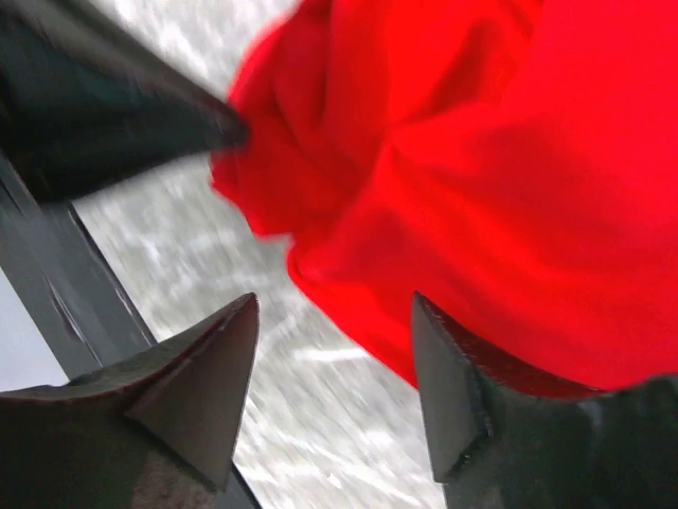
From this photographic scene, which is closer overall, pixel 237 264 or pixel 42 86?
pixel 42 86

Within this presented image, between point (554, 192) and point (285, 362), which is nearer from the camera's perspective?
point (554, 192)

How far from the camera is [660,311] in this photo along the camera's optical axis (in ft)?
0.50

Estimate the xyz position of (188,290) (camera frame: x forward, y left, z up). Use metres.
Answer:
(0.281, 0.108, -0.025)

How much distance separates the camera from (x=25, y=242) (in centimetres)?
35.2

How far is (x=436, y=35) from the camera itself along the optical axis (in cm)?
14.4

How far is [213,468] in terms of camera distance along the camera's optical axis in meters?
0.10

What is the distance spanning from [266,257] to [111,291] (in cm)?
15.5

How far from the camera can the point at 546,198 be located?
0.503ft

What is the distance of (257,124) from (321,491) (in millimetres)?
224

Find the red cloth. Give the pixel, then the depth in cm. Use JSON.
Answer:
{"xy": [509, 192], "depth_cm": 15.7}

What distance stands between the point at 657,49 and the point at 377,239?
11.2 centimetres

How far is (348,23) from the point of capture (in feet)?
0.48

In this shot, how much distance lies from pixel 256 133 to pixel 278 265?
0.09 metres

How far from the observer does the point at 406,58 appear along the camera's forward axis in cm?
14.7

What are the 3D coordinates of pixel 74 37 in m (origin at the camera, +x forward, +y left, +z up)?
(0.112, 0.074, 0.058)

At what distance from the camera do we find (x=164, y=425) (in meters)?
0.07
